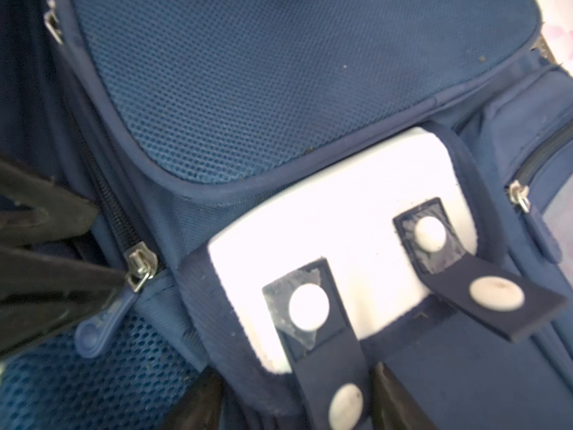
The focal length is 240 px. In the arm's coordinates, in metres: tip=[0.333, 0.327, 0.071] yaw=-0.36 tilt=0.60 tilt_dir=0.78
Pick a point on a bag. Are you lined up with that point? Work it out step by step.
Bag: at (265, 135)
Spot straight below the gripper: (290, 353)
Offset right in the image ≈ -0.013 m
Offset up in the image ≈ 0.076 m
Image right, in the arm's axes = (cos(yaw), sin(yaw)) = (cos(-0.36), sin(-0.36)) = (0.936, -0.352)
Image up, in the arm's axes = (-sin(yaw), cos(yaw)) = (0.352, 0.936)
Move = offset right · image right + offset up · image up = -0.013 · (0.936, -0.352) + 0.076 · (0.352, 0.936) = (0.015, 0.076) m
Target = tip + move = (0.333, 0.327) + (0.015, 0.076) = (0.348, 0.403) m
Distance to move = √(0.015² + 0.076²) = 0.077 m
Lined up (within 0.02 m)? 0.077 ≥ 0.02, so no
